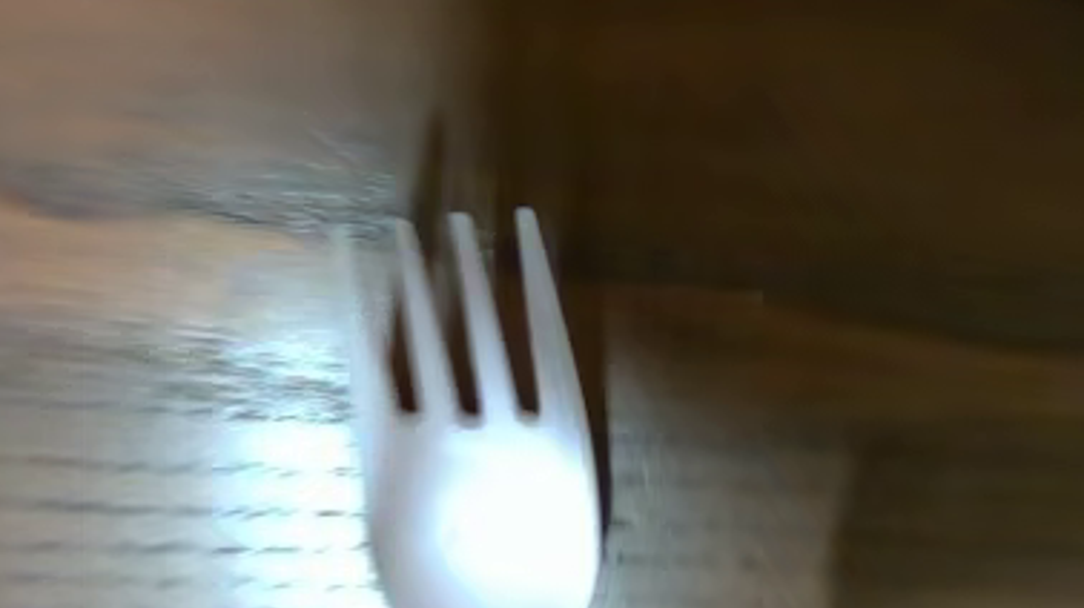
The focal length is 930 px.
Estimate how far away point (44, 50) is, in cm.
8.7
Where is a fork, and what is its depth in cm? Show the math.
Pixel: (480, 480)
Edges: (381, 579), (597, 551)
Apparent span = √((597 - 381)² + (579 - 551)²) = 218 px
True span ≈ 2.5 cm
Distance from the camera = focal length × true span / apparent span = 930 × 2.5 / 218 = 10.7 cm
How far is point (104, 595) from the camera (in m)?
0.113
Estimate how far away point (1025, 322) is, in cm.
9.3
